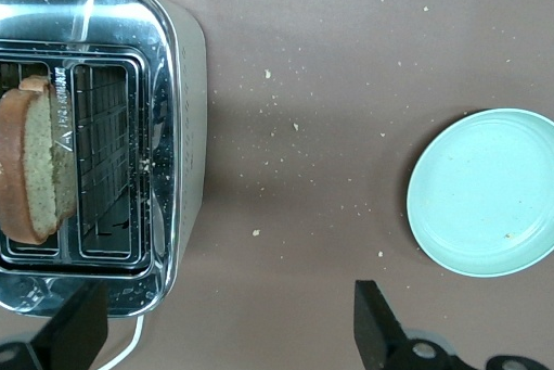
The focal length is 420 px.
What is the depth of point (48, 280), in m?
0.304
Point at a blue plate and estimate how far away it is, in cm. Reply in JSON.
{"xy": [494, 201], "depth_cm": 48.7}
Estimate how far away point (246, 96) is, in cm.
46.3
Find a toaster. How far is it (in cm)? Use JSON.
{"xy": [118, 50], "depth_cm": 27.2}
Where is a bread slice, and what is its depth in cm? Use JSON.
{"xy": [31, 163], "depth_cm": 25.3}
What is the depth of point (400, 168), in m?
0.482
